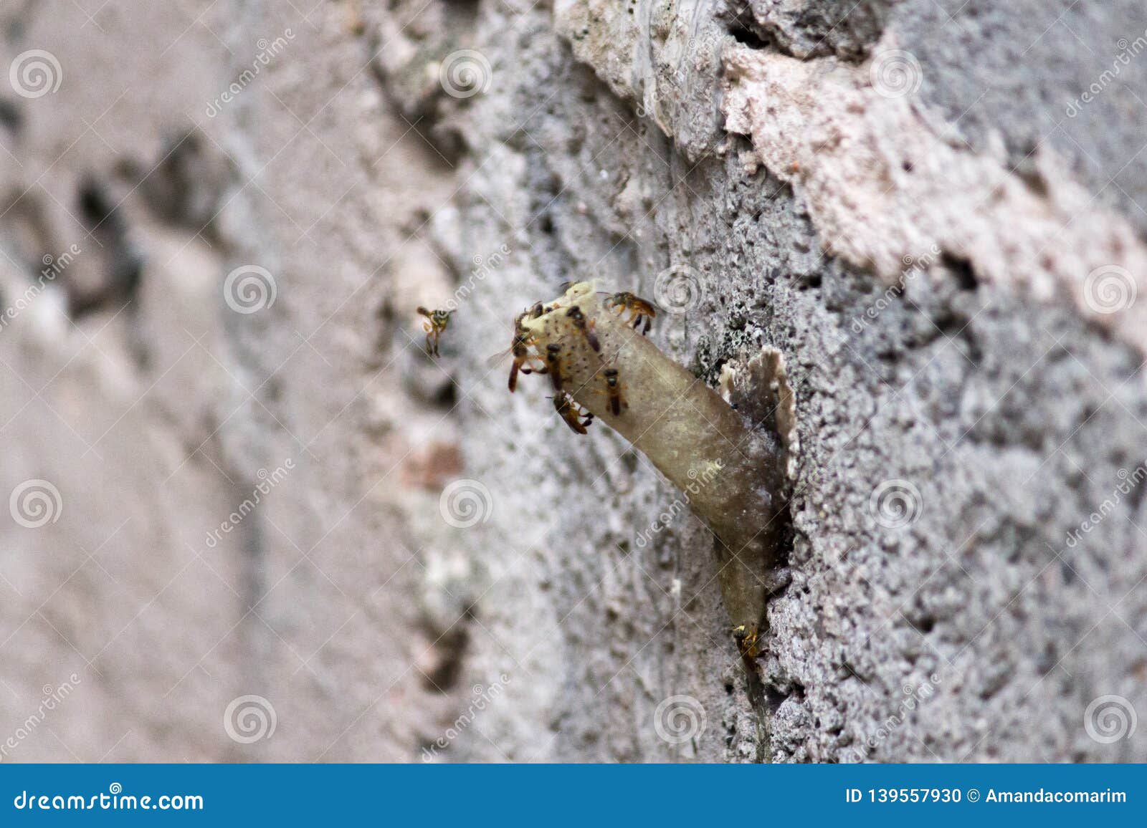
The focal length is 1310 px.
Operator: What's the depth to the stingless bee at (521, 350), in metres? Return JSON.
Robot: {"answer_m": 0.081}
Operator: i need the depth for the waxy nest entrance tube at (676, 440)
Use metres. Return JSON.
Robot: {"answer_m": 0.079}
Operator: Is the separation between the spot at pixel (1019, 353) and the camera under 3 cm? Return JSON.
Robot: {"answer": false}
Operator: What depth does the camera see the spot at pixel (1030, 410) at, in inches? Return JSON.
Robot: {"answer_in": 2.5}
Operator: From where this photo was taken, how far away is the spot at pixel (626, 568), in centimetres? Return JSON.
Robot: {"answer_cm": 10.3}
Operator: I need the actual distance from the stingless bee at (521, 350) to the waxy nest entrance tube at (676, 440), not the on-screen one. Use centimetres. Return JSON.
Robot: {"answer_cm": 1.1}
